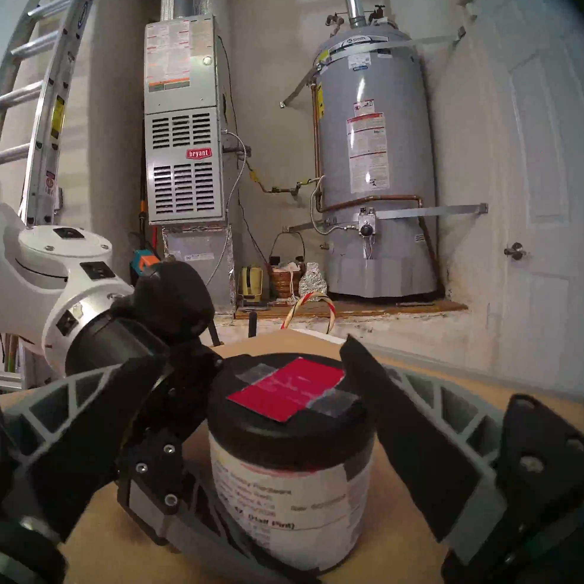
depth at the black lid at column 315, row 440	9 centimeters
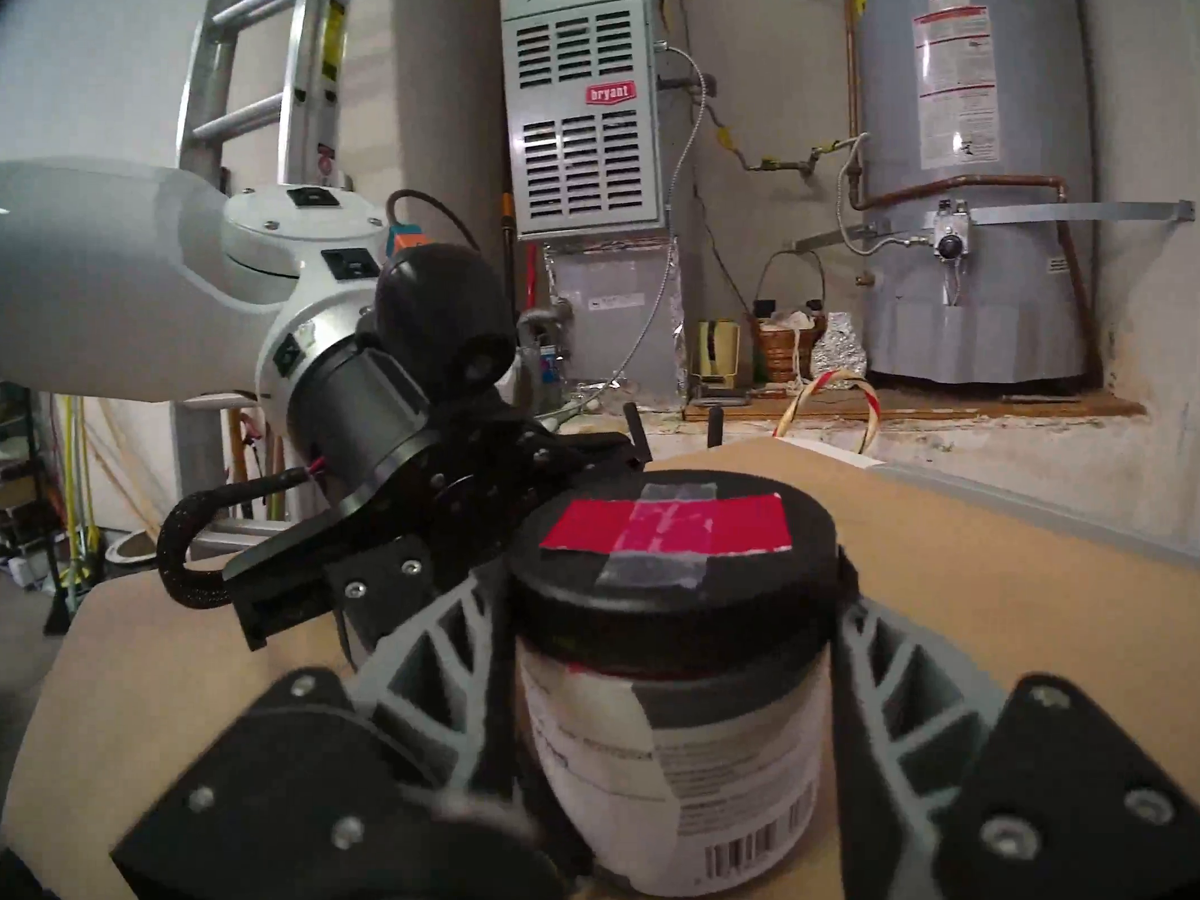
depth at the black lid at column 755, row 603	9 centimeters
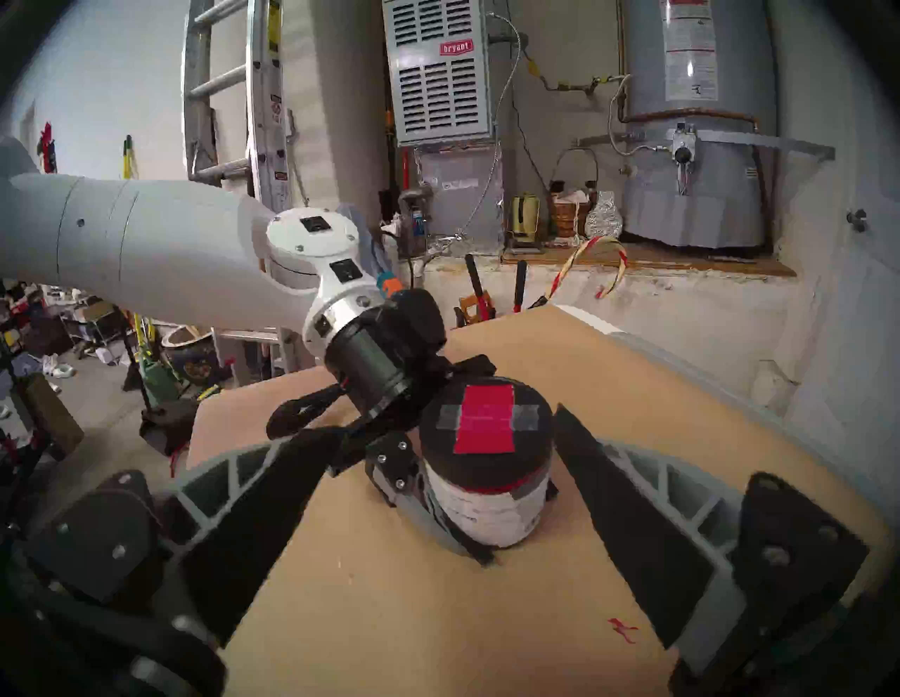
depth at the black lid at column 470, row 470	16 centimeters
